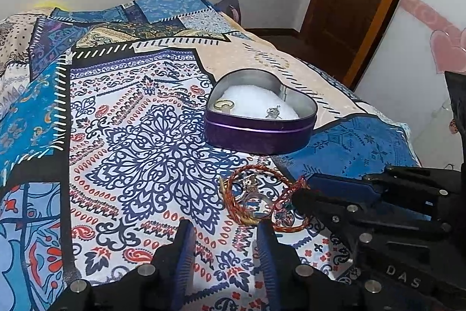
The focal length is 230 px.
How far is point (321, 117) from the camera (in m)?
0.232
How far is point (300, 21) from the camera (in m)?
1.815
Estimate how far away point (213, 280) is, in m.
0.119
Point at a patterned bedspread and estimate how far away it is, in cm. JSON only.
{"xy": [84, 152], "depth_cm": 16.5}
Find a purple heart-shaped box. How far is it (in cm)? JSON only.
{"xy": [258, 136], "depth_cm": 18.1}
